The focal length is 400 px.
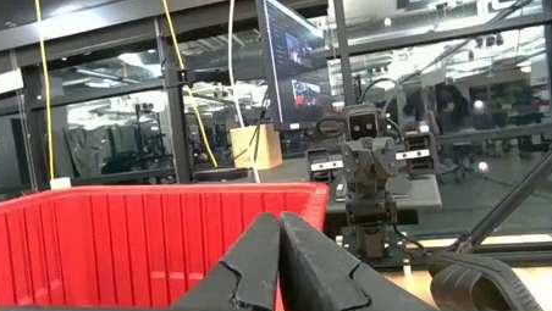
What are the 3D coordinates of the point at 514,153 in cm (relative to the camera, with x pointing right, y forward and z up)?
(199.4, 348.6, 1.9)

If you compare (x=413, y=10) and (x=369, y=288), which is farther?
(x=413, y=10)

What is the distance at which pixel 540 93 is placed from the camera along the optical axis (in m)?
3.36

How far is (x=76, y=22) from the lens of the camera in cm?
349.3

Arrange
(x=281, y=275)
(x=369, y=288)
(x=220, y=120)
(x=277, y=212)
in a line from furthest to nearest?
(x=220, y=120), (x=277, y=212), (x=281, y=275), (x=369, y=288)

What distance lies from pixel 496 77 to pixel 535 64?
28.1 cm

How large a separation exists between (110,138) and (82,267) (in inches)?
141.10

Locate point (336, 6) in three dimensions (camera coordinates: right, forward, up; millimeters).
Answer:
(424, 2895, 1068)

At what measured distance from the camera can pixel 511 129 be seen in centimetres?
342.2

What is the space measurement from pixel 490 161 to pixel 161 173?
297.0 cm

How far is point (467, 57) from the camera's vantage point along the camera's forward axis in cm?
339.2

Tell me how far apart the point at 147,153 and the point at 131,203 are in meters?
3.43

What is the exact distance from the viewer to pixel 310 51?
4.473ft

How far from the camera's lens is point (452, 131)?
3483 millimetres

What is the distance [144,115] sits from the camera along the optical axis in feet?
12.59

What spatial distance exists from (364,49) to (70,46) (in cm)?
273.3

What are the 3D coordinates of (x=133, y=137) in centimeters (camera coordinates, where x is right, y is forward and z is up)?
(-143.6, 386.8, 18.5)

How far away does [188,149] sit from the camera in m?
1.33

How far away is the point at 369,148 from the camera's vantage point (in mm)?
601

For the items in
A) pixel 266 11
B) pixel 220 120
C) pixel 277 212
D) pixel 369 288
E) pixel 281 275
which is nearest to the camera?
pixel 369 288

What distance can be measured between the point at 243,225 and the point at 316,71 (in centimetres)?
94.9

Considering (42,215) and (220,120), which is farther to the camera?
(220,120)

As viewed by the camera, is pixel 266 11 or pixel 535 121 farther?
pixel 535 121
